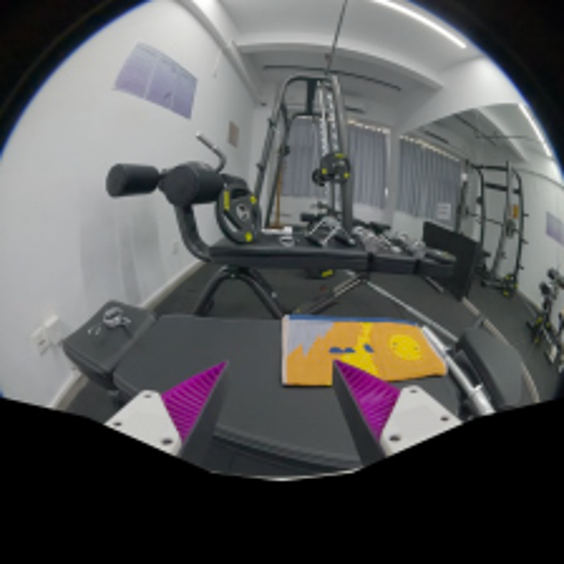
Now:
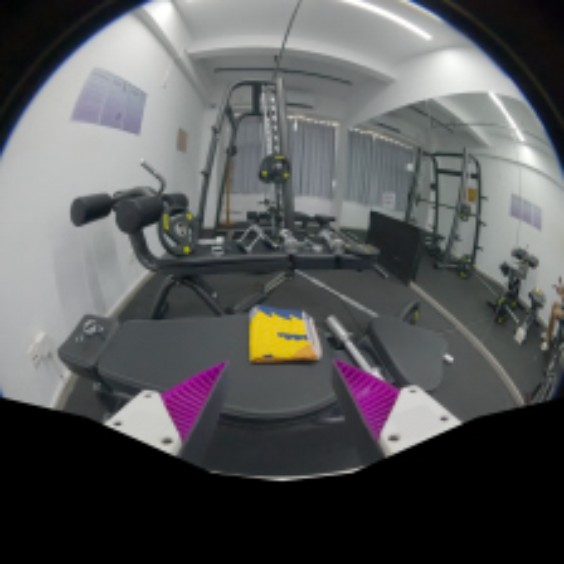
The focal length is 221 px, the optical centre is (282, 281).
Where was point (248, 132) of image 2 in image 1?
[299, 133]
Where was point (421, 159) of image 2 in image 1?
[469, 172]
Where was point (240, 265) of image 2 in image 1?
[311, 260]
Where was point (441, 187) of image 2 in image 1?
[487, 202]
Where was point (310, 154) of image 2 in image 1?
[363, 160]
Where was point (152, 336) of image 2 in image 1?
[203, 338]
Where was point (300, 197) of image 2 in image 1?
[352, 204]
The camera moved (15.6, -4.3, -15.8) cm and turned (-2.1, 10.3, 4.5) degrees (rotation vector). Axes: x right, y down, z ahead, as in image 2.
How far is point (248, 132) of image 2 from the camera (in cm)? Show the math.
Match in image 1: (299, 133)
Lens distortion: too large to triangulate
Estimated depth ≈ 385.3 cm
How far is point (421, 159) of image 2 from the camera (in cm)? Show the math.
Match in image 1: (469, 172)
Lens distortion: too large to triangulate
Estimated depth ≈ 366.0 cm
